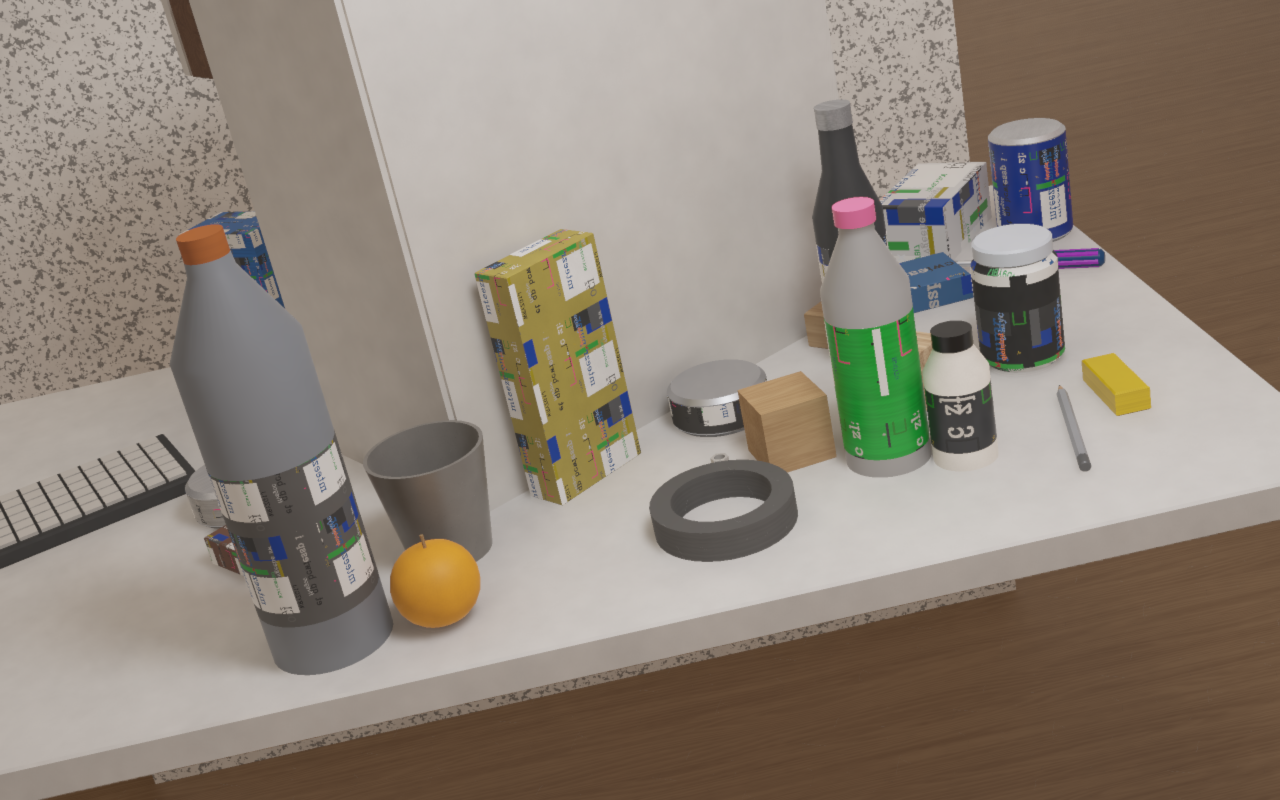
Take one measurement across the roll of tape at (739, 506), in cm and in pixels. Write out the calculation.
True size ≈ 10.4 cm
Edges: (653, 524), (794, 496)
Size in the image = √((794 - 653)² + (524 - 496)²) = 144 px
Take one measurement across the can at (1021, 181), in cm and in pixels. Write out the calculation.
True size ≈ 7.2 cm
Edges: (993, 184), (1069, 177)
Size in the image = √((1069 - 993)² + (184 - 177)²) = 76 px
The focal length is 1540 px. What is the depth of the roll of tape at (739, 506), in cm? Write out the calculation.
Distance = focal length × true size / size in the image = 1540 × 10.4 / 144 = 111.2 cm
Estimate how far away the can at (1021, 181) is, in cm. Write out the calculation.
Distance = focal length × true size / size in the image = 1540 × 7.2 / 76 = 145.9 cm
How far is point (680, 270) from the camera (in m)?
1.311
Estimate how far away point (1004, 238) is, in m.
1.255
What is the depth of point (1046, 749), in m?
1.879
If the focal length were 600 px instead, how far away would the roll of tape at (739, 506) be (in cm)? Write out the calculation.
Distance = focal length × true size / size in the image = 600 × 10.4 / 144 = 43.3 cm
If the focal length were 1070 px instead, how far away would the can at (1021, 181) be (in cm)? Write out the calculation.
Distance = focal length × true size / size in the image = 1070 × 7.2 / 76 = 101.4 cm
